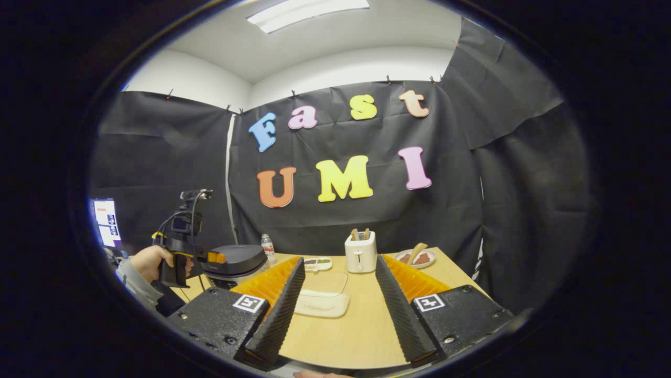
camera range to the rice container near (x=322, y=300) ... 468 millimeters
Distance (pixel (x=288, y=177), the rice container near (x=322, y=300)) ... 886 millimeters
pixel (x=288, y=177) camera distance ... 1117 millimeters
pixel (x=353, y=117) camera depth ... 1148 millimeters
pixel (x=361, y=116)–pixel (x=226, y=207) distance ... 1267 millimeters
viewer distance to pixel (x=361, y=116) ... 1137 millimeters
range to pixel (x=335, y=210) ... 1074 millimeters
